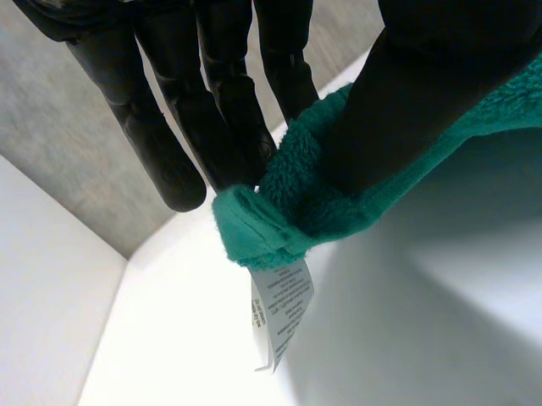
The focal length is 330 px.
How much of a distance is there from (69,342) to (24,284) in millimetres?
93

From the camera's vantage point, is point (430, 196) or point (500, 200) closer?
point (500, 200)

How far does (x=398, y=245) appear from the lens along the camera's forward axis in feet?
0.662

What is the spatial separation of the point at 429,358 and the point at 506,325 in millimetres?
33

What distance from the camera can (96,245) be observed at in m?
0.601

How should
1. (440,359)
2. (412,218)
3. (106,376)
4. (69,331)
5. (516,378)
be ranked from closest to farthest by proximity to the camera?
(516,378)
(440,359)
(412,218)
(106,376)
(69,331)

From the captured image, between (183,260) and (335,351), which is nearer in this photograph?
(335,351)

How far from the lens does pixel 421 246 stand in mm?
190

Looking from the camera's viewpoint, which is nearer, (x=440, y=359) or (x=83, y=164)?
(x=440, y=359)

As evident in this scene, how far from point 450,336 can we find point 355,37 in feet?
2.101

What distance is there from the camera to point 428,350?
0.475ft

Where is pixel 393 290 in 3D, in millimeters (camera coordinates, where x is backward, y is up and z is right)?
(-180, -46, 66)

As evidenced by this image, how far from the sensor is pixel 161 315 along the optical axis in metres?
0.359

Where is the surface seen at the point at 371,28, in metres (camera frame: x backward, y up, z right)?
(-0.648, 0.350, 0.196)

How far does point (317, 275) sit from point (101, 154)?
0.523 m

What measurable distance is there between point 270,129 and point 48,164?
0.409 metres

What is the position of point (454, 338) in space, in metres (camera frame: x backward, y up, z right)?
(-0.141, -0.057, 0.078)

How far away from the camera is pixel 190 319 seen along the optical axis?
0.307 meters

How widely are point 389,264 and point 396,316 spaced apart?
36 millimetres

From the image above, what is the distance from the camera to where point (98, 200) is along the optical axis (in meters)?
0.625

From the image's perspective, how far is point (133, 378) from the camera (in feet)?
0.984

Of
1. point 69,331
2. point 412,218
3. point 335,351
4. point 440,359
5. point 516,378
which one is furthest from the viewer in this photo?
point 69,331

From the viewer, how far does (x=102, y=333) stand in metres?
0.447
